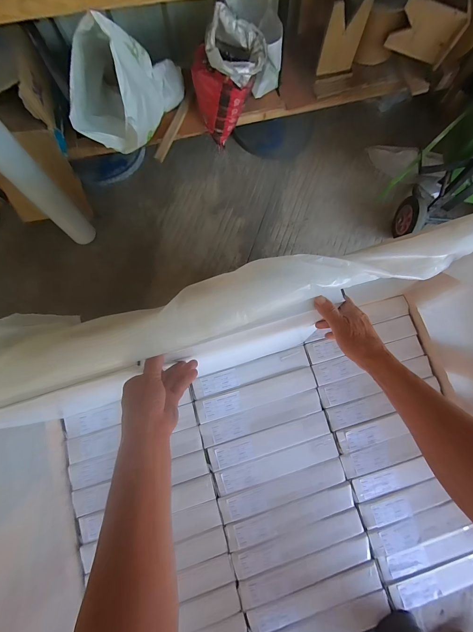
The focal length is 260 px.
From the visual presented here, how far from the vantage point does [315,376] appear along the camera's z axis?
67.8 cm

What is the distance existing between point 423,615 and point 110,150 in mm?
2254

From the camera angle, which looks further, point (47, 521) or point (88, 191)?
point (88, 191)

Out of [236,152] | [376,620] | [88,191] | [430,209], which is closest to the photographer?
[376,620]

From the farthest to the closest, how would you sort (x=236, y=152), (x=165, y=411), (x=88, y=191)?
(x=236, y=152) → (x=88, y=191) → (x=165, y=411)

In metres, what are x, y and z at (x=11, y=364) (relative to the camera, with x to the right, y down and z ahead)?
(-0.290, 0.068, 0.364)

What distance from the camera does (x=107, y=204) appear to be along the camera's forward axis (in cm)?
135.7

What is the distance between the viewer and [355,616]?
525 mm

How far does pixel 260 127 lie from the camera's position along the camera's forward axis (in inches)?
58.47

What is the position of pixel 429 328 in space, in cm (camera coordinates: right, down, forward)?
(51.4, 4.0, 65.9)

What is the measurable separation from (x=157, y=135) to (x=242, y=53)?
44.1 centimetres

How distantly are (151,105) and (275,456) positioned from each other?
1.316 m

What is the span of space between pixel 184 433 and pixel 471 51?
2021 mm

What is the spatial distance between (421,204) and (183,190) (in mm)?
1085

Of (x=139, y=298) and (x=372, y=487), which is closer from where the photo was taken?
(x=372, y=487)

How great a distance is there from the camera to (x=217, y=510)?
23.40 inches

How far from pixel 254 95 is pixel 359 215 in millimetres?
708

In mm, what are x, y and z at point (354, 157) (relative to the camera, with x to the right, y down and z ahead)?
(645, -834, 1464)

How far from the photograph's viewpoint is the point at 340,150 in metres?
1.479

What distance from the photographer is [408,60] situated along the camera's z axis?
1.245 metres

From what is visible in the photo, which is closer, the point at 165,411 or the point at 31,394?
the point at 165,411

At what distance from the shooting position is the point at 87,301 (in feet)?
4.020

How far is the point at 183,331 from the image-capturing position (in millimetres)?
366
